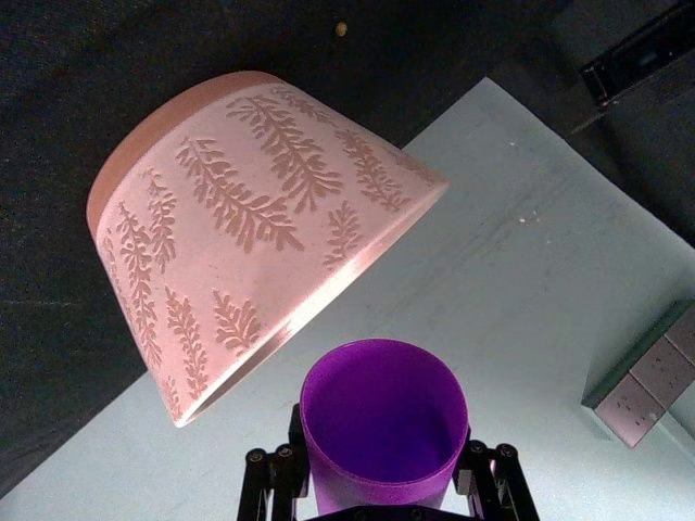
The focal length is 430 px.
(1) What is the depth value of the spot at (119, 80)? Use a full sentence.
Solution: In camera coordinates, the spot at (119, 80) has a depth of 0.113 m.
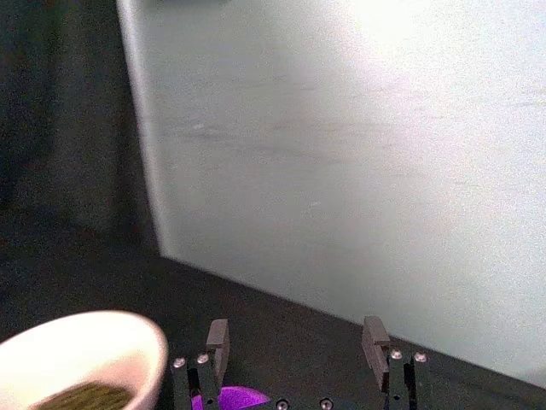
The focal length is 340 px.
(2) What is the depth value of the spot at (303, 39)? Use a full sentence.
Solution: In camera coordinates, the spot at (303, 39) has a depth of 0.651 m.
